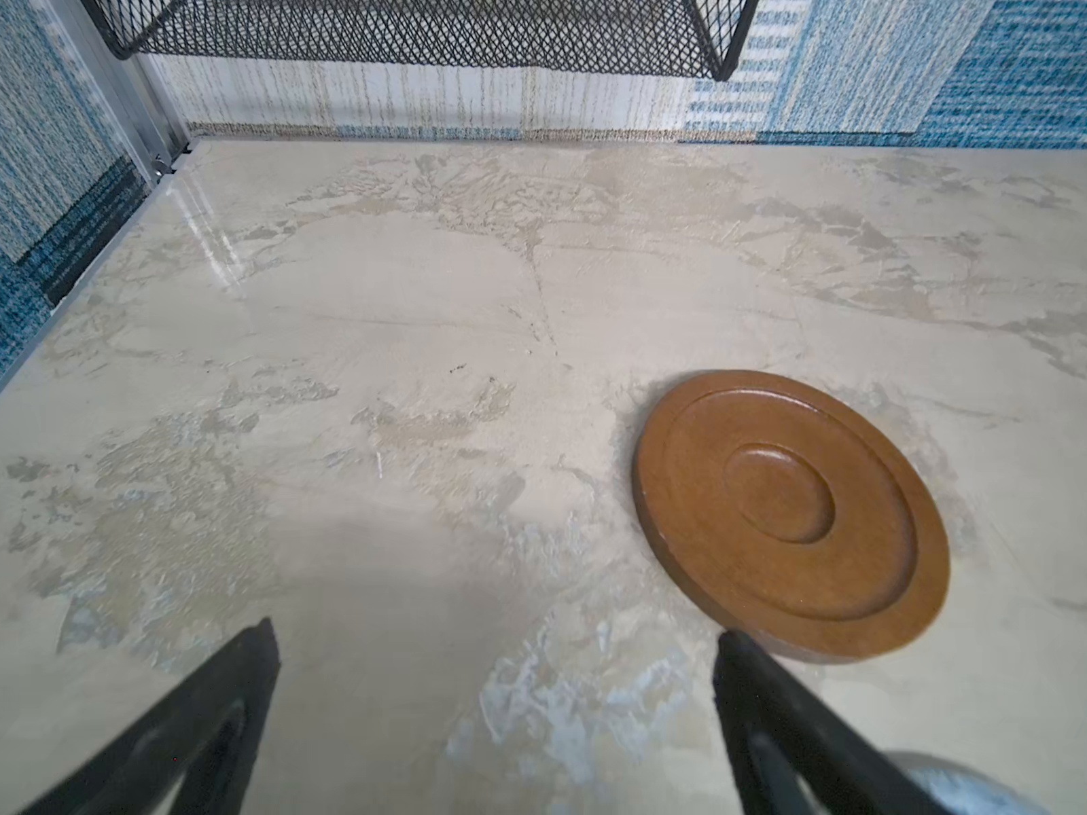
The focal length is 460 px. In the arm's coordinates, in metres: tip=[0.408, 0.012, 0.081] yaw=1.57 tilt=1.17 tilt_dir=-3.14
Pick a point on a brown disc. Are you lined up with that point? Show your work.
Brown disc: pixel (788, 516)
Spot straight below the gripper: (491, 708)
Error right in the picture ≈ 0.113 m
Error up in the picture ≈ 0.054 m
Picture right, in the arm's axes = (cos(yaw), sin(yaw)) = (cos(1.57), sin(1.57)) = (0.001, 1.000)
Picture up, in the arm's axes = (-sin(yaw), cos(yaw)) = (-1.000, 0.001)
Move = error right × picture right + error up × picture up = 0.113 × (0.001, 1.000) + 0.054 × (-1.000, 0.001) = (-0.054, 0.113) m
New position = tip + move = (0.408, 0.012) + (-0.054, 0.113) = (0.354, 0.125) m
Distance to move = √((-0.054)² + 0.113²) = 0.125 m
Lined up (within 0.02 m)? 0.125 ≥ 0.02, so no
